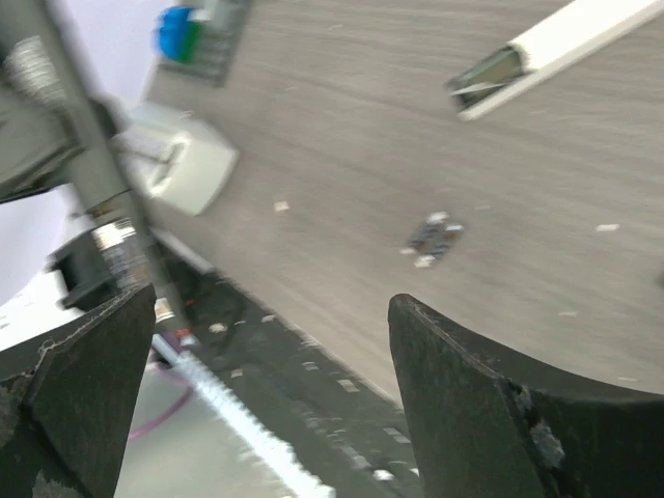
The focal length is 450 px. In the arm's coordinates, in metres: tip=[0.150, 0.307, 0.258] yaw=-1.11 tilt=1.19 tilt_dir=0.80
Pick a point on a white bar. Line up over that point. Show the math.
White bar: at (591, 21)
Going straight down, the gripper lands at: (483, 319)
Offset right in the image ≈ 0.090 m
Offset up in the image ≈ 0.192 m
Image right, in the arm's axes = (cos(yaw), sin(yaw)) = (cos(-1.11), sin(-1.11)) = (0.445, -0.896)
Image up, in the arm's axes = (-sin(yaw), cos(yaw)) = (0.896, 0.445)
Move = offset right × image right + offset up × image up = 0.090 × (0.445, -0.896) + 0.192 × (0.896, 0.445) = (0.212, 0.005) m
Goal = tip + move = (0.150, 0.307) + (0.212, 0.005) = (0.362, 0.312) m
Length of the move = √(0.212² + 0.005²) = 0.212 m
Lined up before the move (within 0.02 m)? 0.212 ≥ 0.02, so no
